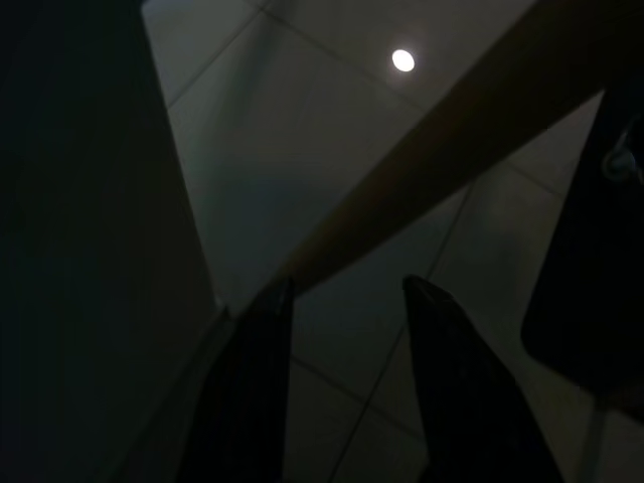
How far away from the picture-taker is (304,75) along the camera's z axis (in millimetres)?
851

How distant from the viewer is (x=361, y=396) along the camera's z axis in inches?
26.78

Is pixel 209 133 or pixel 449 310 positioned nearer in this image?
pixel 449 310

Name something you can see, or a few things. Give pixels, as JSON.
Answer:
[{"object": "table leg", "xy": [423, 151]}]

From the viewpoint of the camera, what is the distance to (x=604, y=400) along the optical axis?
772 mm

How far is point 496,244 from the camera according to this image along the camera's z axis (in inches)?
32.30

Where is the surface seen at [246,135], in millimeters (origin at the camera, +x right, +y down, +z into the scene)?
(-153, -218, 799)

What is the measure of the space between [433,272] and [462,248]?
0.09 m

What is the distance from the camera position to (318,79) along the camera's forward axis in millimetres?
854

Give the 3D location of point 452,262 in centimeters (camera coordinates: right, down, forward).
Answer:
(25.5, 3.5, 79.1)

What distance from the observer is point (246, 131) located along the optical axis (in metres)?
0.80

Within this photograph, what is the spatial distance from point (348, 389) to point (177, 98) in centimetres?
64.4

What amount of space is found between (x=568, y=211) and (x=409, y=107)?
41.6cm

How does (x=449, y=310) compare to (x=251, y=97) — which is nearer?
(x=449, y=310)

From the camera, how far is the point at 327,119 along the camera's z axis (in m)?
0.83

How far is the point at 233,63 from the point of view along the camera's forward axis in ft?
2.74

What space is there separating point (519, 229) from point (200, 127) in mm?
686
